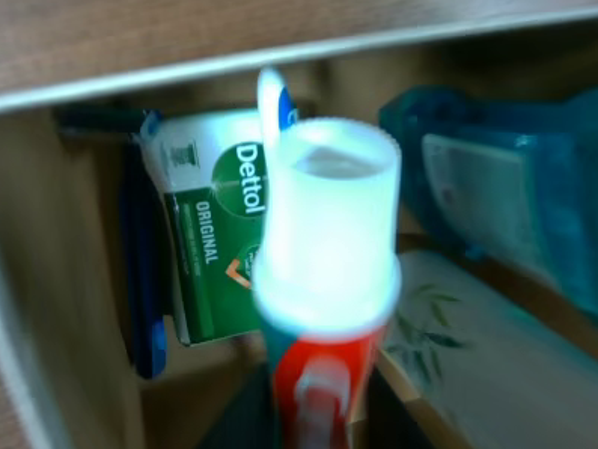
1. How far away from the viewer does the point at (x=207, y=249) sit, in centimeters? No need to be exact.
18 centimeters
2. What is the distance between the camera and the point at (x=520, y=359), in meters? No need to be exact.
0.13 meters
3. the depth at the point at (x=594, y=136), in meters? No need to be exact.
0.11 meters
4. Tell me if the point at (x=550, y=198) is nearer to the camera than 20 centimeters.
yes
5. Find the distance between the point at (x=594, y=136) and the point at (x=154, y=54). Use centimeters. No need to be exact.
15 centimeters
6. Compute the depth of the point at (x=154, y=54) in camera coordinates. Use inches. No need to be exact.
7 inches
